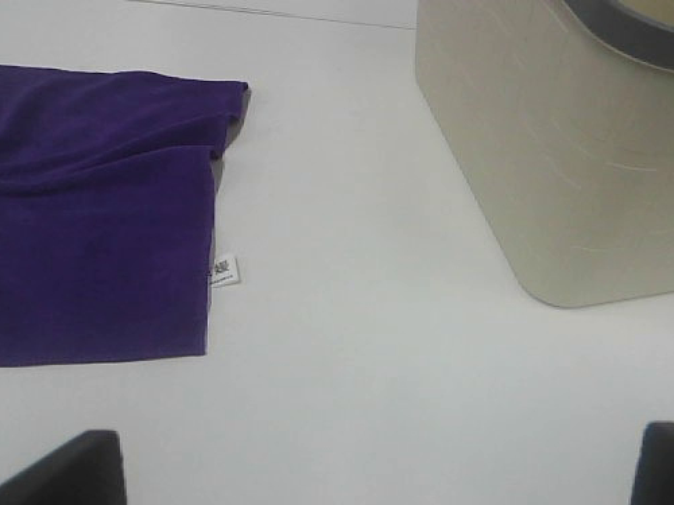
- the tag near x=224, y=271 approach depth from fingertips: 331 mm
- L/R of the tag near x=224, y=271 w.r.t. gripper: Left
